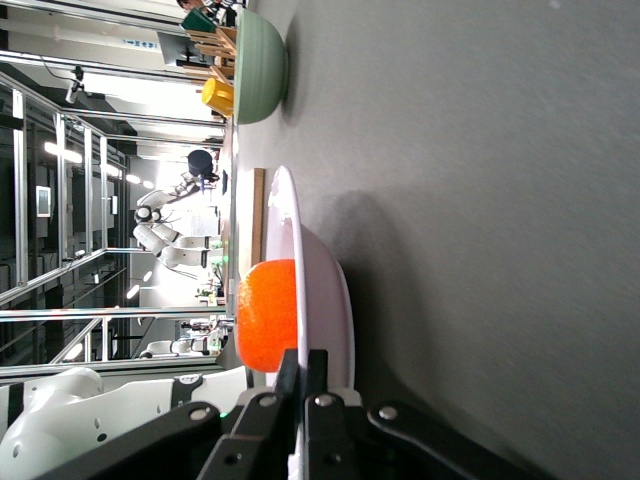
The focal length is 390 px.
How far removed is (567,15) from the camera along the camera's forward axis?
92mm

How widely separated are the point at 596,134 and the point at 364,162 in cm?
13.4

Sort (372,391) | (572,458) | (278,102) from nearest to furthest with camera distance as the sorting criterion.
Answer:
(572,458), (372,391), (278,102)

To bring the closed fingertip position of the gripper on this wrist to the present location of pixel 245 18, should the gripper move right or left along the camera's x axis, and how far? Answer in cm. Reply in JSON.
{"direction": "left", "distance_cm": 7.4}

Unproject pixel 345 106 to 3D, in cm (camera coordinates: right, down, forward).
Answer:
(1.4, -8.6, 24.5)

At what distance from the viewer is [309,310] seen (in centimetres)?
16.5

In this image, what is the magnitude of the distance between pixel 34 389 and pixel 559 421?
2.748ft

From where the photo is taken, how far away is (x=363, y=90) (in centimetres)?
21.7

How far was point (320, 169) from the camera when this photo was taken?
0.297 m

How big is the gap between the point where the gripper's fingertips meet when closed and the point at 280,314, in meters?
0.039

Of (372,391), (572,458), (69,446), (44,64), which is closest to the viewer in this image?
(572,458)

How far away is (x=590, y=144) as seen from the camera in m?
0.085

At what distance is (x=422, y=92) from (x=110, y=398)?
73.5 cm

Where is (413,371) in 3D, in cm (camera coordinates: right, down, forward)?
(3.7, 5.3, 15.7)

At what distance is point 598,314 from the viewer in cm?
8.3

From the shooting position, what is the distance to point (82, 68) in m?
1.759

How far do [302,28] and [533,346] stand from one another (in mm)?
372

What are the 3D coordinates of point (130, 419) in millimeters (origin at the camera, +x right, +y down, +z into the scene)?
(-332, 307, 660)

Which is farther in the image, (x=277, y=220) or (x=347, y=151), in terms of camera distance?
(x=277, y=220)

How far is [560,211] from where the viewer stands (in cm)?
9.3

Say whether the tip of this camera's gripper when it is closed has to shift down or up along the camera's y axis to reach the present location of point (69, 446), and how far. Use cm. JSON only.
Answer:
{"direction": "down", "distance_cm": 26.0}

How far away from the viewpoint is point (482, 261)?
4.68 inches

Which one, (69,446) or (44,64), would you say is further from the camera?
(44,64)

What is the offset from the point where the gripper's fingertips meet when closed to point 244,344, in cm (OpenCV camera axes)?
(-3.0, -0.6, 3.9)

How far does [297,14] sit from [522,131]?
0.378 m

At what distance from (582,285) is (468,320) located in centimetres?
4.3

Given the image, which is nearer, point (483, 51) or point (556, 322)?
point (556, 322)
